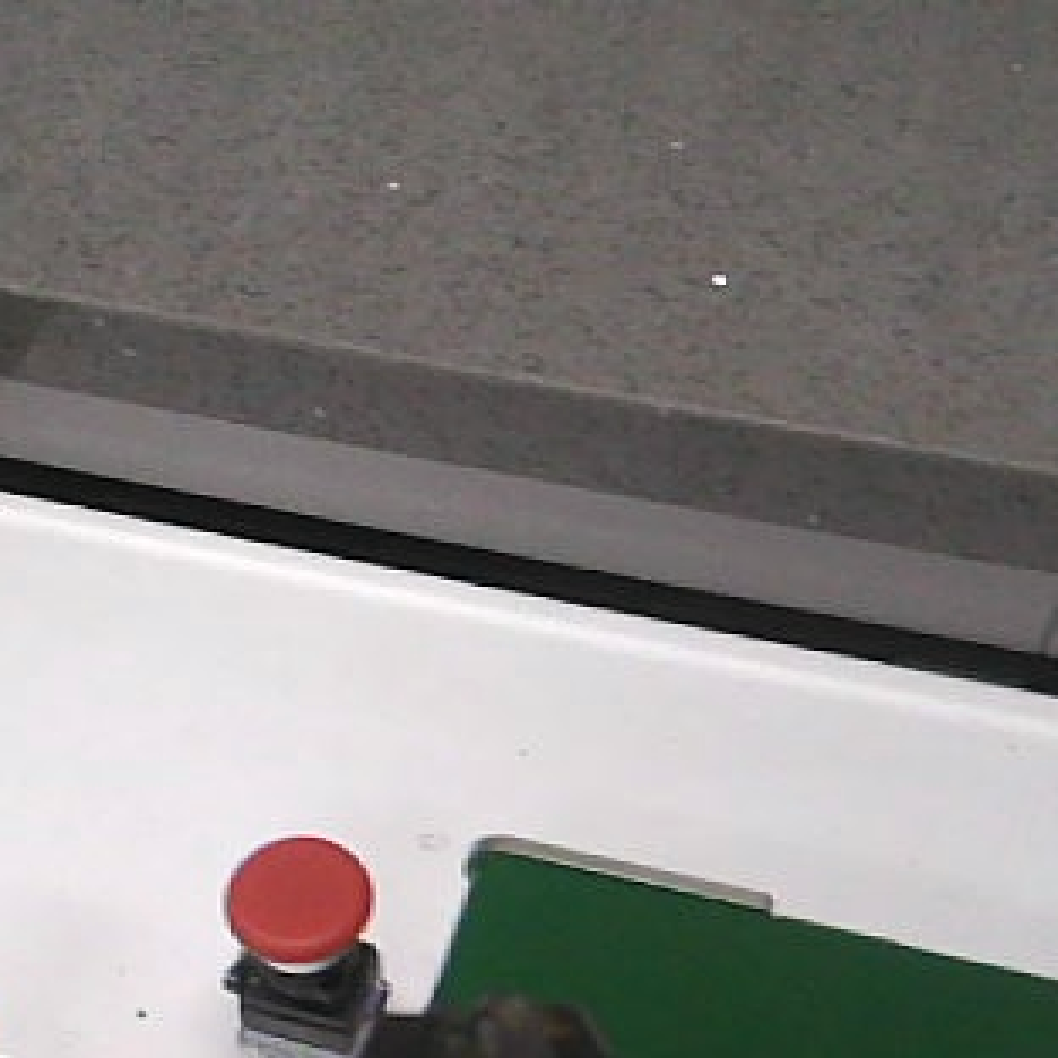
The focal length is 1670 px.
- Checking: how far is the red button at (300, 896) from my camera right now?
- 16.8 inches.
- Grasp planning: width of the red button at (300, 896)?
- 1.4 inches.
